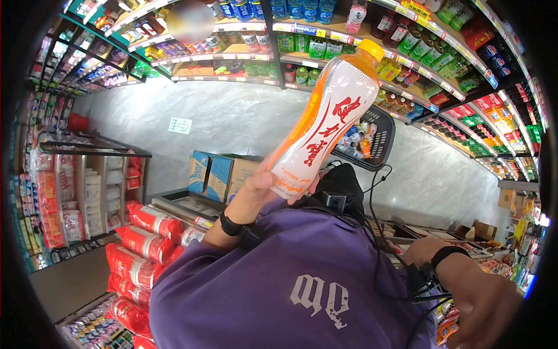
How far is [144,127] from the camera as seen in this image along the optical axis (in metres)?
1.44

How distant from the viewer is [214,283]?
0.20 metres

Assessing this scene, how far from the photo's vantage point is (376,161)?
40.08 inches

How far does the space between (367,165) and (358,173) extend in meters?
0.49

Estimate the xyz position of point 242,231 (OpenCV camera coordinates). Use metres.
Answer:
(-0.079, 0.120, 0.347)

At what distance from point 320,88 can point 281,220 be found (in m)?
0.28

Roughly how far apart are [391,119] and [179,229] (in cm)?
123.7

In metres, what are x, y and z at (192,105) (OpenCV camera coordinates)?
(-0.772, -0.595, 1.349)

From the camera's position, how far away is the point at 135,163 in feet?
4.06

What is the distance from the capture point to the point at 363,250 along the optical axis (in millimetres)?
312

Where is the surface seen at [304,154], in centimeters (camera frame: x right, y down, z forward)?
(2.7, -2.1, 20.3)

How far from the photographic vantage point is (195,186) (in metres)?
0.85

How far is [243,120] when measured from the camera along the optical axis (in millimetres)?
1413

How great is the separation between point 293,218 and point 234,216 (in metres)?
0.12

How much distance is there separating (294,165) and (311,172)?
0.03 metres

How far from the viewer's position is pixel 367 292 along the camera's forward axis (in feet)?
0.70

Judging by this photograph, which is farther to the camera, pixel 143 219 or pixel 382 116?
pixel 382 116

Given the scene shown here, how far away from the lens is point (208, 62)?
1229 millimetres

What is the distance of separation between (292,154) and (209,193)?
0.75 metres
